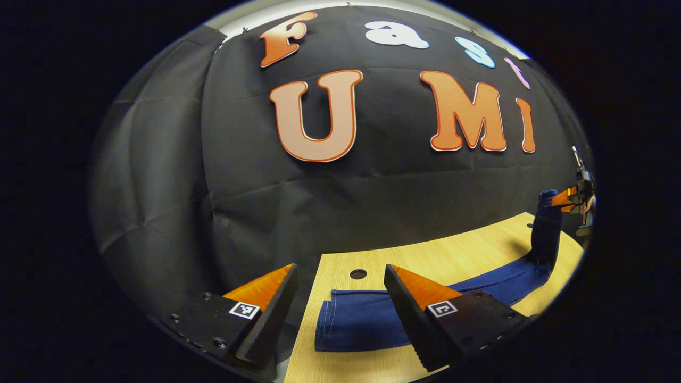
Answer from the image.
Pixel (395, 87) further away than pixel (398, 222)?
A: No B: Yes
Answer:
A
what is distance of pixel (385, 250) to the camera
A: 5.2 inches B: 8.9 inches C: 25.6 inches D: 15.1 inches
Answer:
C
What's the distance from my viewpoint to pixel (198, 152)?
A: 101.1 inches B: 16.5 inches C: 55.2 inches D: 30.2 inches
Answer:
B
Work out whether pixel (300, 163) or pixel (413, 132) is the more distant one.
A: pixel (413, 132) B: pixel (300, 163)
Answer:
B
